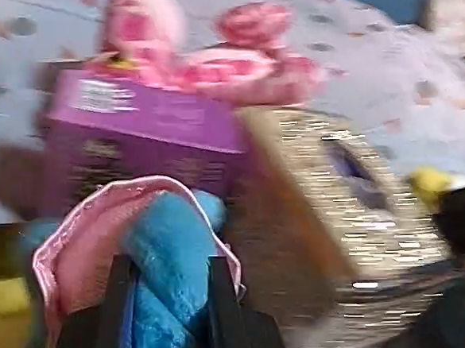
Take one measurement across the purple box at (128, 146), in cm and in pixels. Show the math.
Physical size ≈ 12.3 cm
Endpoints: (46, 141), (245, 154)
Apparent size = √((245 − 46)² + (154 − 141)²) = 199 px
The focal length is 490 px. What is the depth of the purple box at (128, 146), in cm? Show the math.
Distance = focal length × physical size ÷ apparent size = 490 × 12.3 ÷ 199 = 30.3 cm
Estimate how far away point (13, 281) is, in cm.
29.6
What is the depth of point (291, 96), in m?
0.369
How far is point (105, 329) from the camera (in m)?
0.088
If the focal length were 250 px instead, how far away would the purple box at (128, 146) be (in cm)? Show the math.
Distance = focal length × physical size ÷ apparent size = 250 × 12.3 ÷ 199 = 15.5 cm
